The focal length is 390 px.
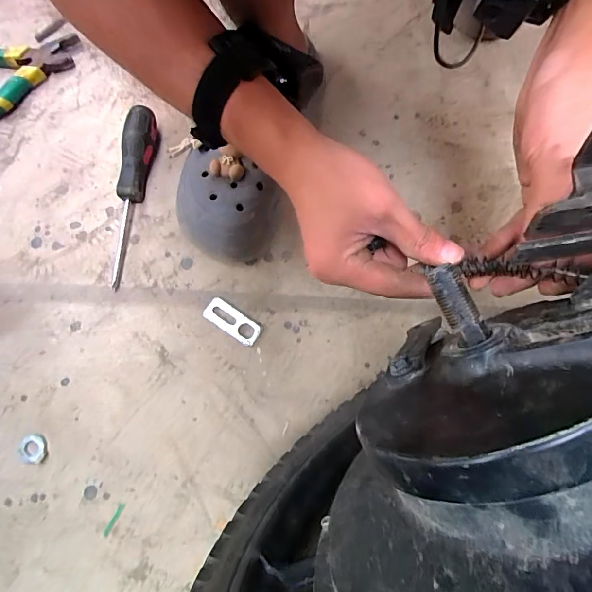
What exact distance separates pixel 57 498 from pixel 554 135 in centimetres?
46.0

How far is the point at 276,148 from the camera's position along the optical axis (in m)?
0.247

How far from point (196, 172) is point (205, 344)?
167 mm

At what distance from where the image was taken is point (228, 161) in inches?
14.27

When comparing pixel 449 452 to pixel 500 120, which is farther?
pixel 500 120

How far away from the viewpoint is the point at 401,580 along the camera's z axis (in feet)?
0.445

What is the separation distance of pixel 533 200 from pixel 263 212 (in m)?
0.229

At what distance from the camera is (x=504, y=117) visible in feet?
1.452

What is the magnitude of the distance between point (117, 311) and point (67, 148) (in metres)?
0.205

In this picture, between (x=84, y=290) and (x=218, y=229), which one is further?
(x=84, y=290)

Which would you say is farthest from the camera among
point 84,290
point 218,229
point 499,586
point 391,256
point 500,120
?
point 500,120

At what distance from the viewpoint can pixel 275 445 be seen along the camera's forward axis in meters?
0.358

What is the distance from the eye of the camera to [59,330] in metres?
0.386

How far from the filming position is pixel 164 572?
1.108ft

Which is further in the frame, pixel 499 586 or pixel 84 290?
pixel 84 290

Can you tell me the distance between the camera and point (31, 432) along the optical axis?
359 mm

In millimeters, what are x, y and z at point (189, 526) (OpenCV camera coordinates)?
(-95, 204, 346)

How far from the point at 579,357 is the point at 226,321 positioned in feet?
0.994

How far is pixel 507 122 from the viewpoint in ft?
1.450

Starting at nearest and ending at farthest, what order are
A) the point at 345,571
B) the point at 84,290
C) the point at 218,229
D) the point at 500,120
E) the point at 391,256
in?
the point at 345,571
the point at 391,256
the point at 218,229
the point at 84,290
the point at 500,120

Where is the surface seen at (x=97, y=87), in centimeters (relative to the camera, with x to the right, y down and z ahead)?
(-23.6, -24.8, 46.4)

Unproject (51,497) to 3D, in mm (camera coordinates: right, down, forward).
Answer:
(-218, 181, 349)

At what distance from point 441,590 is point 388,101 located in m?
0.458
